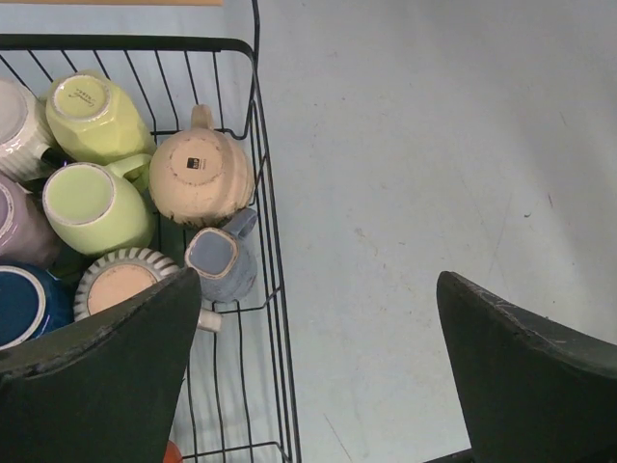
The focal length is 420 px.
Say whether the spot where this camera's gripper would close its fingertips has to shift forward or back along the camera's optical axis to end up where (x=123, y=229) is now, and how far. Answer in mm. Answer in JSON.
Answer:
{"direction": "forward", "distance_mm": 230}

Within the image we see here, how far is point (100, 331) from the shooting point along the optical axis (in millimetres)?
90

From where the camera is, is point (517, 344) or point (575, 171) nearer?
point (517, 344)

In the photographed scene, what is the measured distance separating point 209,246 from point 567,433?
1.058ft

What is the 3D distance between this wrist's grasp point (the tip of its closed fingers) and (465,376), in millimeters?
58

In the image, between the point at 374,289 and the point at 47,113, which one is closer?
the point at 47,113

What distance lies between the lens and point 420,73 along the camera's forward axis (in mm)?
595

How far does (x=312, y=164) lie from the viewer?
0.527m

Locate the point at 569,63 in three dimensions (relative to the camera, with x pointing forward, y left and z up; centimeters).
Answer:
(64.4, -41.6, 26.9)

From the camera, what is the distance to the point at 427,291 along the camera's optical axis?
1.639ft

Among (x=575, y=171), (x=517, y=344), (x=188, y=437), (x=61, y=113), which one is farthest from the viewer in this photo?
(x=575, y=171)

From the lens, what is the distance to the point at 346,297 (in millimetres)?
484

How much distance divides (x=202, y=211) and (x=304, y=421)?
0.244 meters

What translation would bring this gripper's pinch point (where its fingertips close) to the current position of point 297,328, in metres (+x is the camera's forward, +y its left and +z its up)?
(0.316, 0.015, -0.090)

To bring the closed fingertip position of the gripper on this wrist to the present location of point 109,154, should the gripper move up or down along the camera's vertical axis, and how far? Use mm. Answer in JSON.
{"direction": "up", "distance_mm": 90}

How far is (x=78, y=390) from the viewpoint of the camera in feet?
0.251

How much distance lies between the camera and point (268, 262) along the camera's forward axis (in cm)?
48.3

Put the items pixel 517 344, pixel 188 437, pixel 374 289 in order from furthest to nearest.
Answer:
1. pixel 374 289
2. pixel 188 437
3. pixel 517 344

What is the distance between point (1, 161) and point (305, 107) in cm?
33.8

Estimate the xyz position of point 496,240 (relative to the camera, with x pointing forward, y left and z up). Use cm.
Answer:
(53.3, -24.6, -1.2)

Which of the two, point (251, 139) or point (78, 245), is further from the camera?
point (251, 139)

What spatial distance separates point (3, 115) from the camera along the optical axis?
364mm

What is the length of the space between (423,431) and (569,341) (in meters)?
0.426

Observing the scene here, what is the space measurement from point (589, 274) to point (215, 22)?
0.610 metres

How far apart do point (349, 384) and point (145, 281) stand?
9.62 inches

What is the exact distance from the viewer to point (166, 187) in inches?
14.99

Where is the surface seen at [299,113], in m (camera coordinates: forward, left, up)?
(0.547, 0.012, 0.156)
